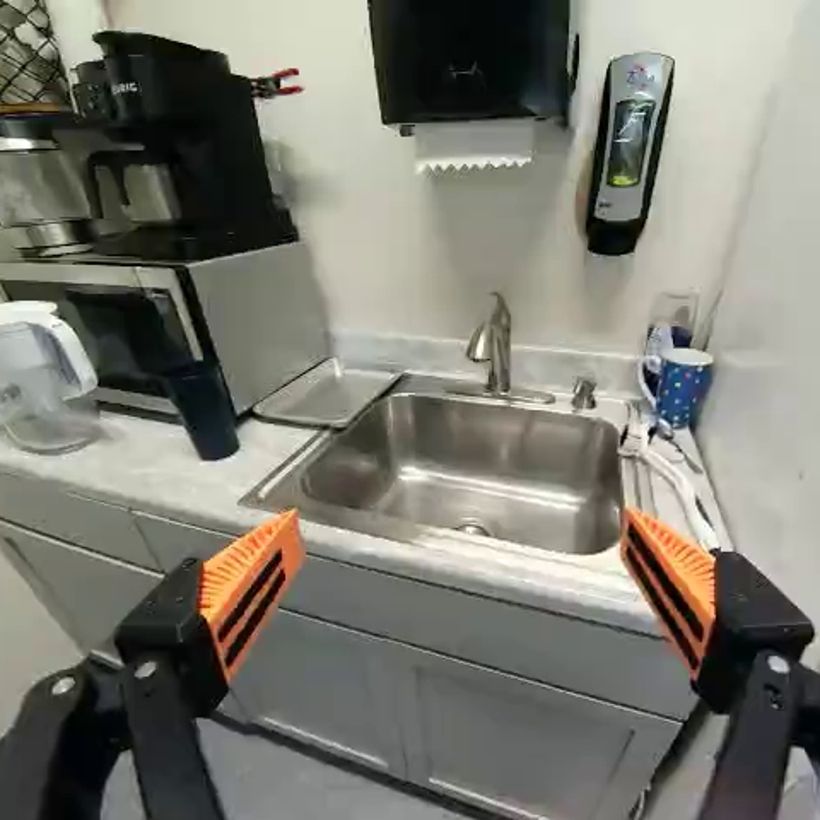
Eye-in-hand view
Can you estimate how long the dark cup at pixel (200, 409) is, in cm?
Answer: 17
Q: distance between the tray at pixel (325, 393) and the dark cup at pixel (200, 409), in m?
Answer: 0.27
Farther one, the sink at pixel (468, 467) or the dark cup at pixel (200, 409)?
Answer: sink
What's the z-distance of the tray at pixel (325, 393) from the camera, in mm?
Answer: 938
